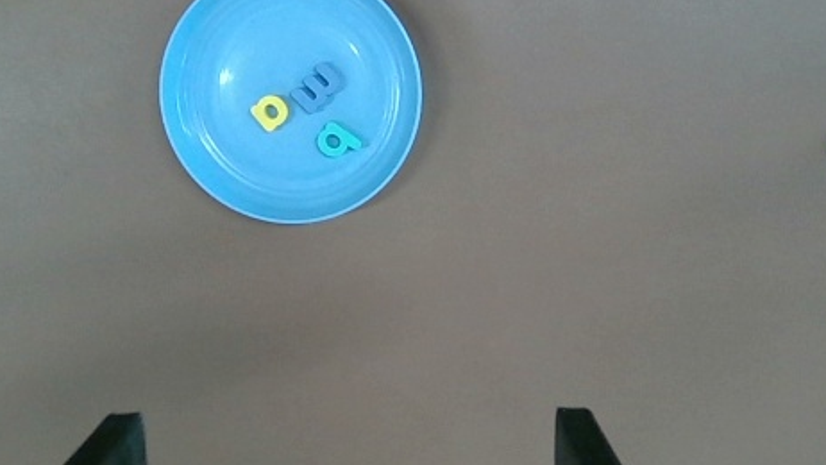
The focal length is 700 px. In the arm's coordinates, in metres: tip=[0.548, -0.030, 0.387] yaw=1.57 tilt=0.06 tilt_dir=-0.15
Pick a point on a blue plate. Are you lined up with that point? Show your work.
Blue plate: pixel (290, 68)
Going straight down, the gripper lands at: (388, 169)
Error right in the image: about -0.074 m
Error up in the image: about 0.078 m
Image right, in the arm's axes = (cos(yaw), sin(yaw)) = (cos(1.57), sin(1.57)) = (0.001, 1.000)
Image up, in the arm's axes = (-sin(yaw), cos(yaw)) = (-1.000, 0.001)
Move = error right * image right + error up * image up = -0.074 * (0.001, 1.000) + 0.078 * (-1.000, 0.001) = (-0.078, -0.074) m
Target = tip + move = (0.548, -0.030) + (-0.078, -0.074) = (0.470, -0.104) m
Distance to move = sqrt((-0.078)^2 + (-0.074)^2) = 0.108 m
Lined up (within 0.02 m)? 0.108 >= 0.02, so no
